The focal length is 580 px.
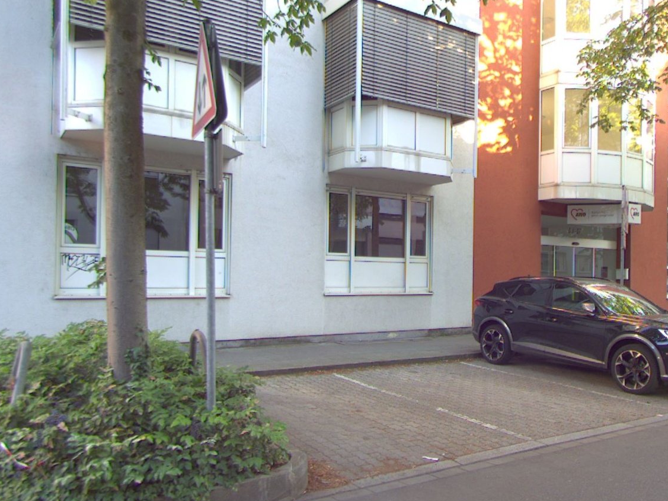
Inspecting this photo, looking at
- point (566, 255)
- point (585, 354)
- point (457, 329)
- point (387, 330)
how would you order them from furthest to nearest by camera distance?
point (566, 255), point (457, 329), point (387, 330), point (585, 354)

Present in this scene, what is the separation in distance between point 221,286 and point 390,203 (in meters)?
6.53

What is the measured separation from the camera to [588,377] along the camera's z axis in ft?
27.6

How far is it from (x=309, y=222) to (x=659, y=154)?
1327 cm

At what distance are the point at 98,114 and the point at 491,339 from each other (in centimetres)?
773

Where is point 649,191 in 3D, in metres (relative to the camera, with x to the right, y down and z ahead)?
(10.17, -1.84, 18.02)

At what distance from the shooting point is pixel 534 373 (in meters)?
8.67

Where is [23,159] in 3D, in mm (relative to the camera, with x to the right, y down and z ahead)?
(-4571, -1284, 9148)

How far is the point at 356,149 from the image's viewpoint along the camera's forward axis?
1073 cm

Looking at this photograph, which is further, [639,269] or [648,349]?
[639,269]

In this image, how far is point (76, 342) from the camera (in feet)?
17.3

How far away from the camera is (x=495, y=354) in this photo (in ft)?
32.8

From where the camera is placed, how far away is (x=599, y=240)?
1738 cm

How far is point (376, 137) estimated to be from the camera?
1101cm

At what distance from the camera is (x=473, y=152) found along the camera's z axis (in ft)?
46.4

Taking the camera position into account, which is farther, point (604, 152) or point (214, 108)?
point (604, 152)

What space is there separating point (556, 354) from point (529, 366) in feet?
2.03

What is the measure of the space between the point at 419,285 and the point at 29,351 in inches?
364

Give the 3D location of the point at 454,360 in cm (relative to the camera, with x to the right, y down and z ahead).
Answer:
(207, 181, 976)

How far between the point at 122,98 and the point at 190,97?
46 centimetres

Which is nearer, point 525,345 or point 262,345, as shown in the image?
point 525,345

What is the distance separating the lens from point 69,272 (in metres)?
9.55

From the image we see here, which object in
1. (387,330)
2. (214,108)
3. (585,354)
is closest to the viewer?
(214,108)
